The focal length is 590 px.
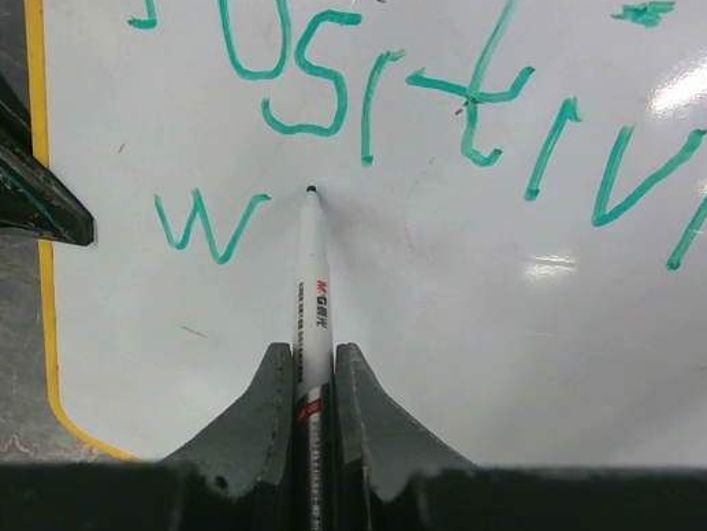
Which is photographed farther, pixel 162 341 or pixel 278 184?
pixel 162 341

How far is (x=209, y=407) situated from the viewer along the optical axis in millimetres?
253

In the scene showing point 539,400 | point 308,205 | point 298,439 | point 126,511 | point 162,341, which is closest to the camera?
point 126,511

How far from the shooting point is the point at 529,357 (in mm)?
201

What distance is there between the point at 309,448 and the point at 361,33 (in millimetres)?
115

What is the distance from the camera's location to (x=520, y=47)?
154mm

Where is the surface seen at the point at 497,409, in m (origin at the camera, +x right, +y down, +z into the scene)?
(0.052, 0.052, 0.214)

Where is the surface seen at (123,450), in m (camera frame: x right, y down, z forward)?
(-0.116, 0.093, 0.288)

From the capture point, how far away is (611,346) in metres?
0.191

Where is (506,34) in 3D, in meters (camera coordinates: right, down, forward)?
(0.039, -0.058, 0.154)

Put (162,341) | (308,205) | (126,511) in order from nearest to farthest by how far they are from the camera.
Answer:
(126,511)
(308,205)
(162,341)

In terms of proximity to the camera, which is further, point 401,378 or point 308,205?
point 401,378

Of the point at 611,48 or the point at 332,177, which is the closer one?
the point at 611,48

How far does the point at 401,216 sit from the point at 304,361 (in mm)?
74

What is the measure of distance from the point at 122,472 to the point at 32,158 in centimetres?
20.6

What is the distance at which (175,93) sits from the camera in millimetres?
182

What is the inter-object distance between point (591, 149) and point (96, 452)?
288mm

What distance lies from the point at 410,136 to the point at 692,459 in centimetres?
14.8

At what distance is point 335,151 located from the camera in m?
0.181

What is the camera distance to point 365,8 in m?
0.158

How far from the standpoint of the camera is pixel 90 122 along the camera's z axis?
195 mm

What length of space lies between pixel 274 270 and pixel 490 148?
85 millimetres

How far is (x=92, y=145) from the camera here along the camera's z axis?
200mm
